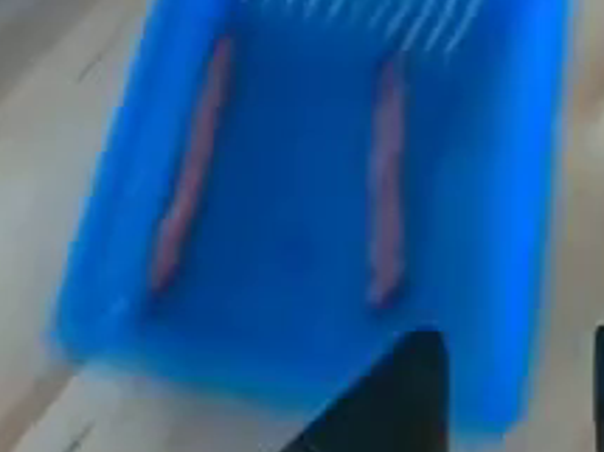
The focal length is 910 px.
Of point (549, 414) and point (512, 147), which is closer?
point (512, 147)

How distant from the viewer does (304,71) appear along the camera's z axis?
12.20 inches

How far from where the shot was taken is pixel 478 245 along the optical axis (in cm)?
26.5

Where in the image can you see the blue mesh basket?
(313,136)

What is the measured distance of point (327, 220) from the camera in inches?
11.57

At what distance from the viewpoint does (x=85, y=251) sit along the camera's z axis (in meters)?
0.22

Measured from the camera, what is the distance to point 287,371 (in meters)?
0.27

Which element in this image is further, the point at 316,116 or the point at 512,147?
the point at 316,116

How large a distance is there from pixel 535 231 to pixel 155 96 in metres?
0.11

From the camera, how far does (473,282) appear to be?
0.26m

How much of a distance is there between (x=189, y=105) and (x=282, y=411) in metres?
0.10

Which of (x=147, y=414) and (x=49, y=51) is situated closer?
(x=147, y=414)

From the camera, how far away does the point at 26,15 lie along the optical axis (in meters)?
0.30

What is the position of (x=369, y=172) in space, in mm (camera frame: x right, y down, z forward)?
(23, -18, 300)

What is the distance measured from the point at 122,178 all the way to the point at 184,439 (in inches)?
3.16

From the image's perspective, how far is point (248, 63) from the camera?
307mm

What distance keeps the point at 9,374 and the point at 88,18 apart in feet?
0.38

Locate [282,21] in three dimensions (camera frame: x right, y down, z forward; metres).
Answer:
(-0.006, -0.069, 0.311)
